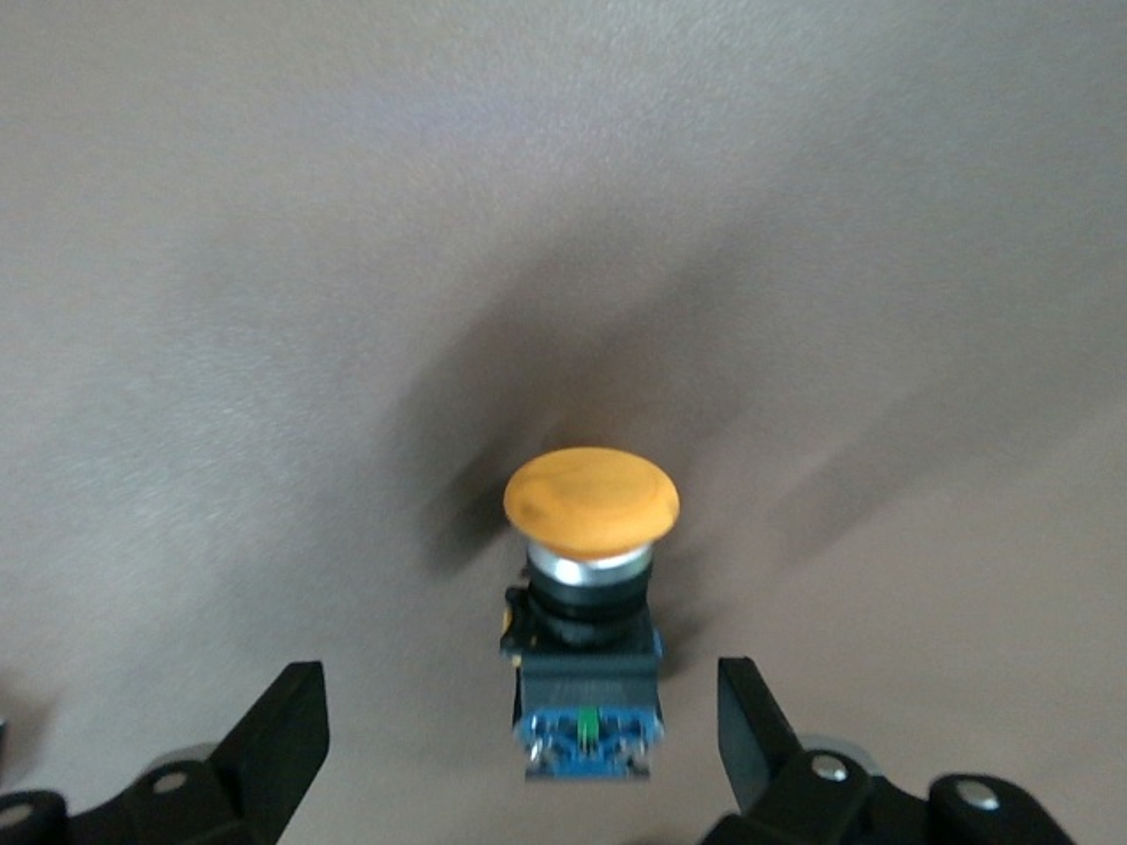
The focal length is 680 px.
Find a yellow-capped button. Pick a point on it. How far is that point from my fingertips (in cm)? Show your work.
Where the fingertips would meet: pixel (522, 673), depth ≈ 16.4 cm
Yellow-capped button: pixel (592, 502), depth ≈ 14.9 cm
Forward = object depth - fingertip depth = 14.9 - 16.4 = -1.5 cm
Right of the fingertips ≈ 1.6 cm
Down from the fingertips ≈ -4.3 cm
Straight-line distance = √(forward² + right² + down²) = √((-1.5)² + 1.6² + (-4.3)²) = 4.8 cm
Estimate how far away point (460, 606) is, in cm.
18.7
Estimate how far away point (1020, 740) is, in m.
0.207
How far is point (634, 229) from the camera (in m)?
0.152
